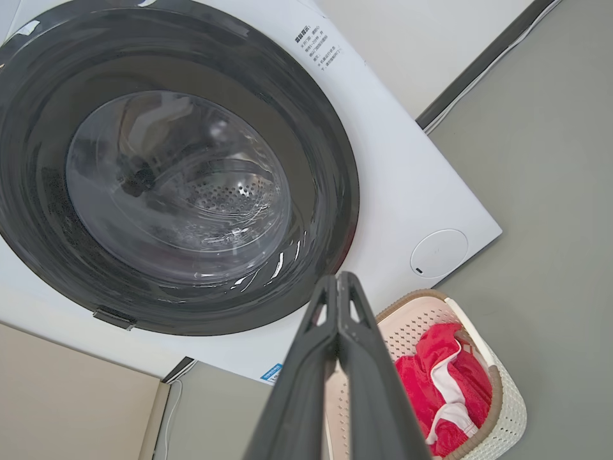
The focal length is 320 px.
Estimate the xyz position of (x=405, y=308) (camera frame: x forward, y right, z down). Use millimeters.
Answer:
(466, 153, 120)

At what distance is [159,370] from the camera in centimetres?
153.7

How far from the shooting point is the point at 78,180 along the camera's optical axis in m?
0.46

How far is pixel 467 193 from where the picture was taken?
0.51m

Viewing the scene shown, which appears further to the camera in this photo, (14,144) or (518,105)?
(518,105)

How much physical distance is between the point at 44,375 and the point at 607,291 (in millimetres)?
1770

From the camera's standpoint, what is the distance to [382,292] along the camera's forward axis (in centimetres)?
59.2

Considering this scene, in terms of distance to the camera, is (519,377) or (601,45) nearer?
(519,377)

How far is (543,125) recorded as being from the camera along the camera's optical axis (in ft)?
1.99

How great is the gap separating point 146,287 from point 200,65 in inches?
14.23

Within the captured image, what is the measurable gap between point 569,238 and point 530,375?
0.22 m

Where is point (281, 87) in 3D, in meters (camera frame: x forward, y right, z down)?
(0.393, -0.028, -0.169)

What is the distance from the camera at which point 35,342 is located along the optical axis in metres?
1.31

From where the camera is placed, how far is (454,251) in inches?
22.30

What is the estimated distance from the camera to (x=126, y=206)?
0.50 metres

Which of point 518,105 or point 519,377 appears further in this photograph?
point 518,105

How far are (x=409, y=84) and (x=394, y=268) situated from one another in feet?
2.19

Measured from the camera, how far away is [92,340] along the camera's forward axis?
138.6 cm

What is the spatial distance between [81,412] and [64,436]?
0.311ft

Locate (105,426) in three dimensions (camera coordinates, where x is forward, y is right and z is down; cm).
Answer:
(128.0, -82.2, 80.4)

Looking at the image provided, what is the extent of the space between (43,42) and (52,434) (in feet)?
4.75
